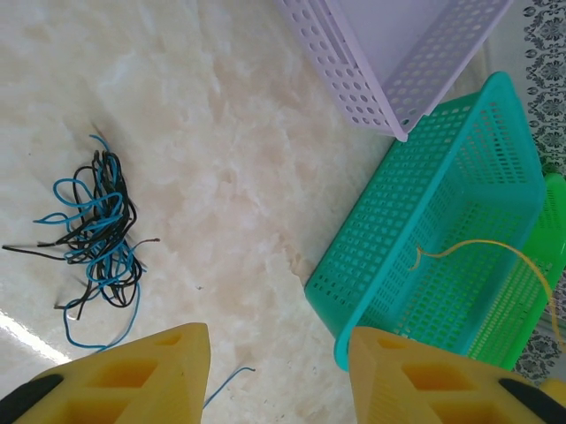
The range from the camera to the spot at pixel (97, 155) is twenty-five centimetres.
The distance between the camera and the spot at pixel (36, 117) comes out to twenty-three centimetres.
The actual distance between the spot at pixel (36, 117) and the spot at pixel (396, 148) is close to thirty-seven centimetres.
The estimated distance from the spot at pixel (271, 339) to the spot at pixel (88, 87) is thirty-one centimetres.
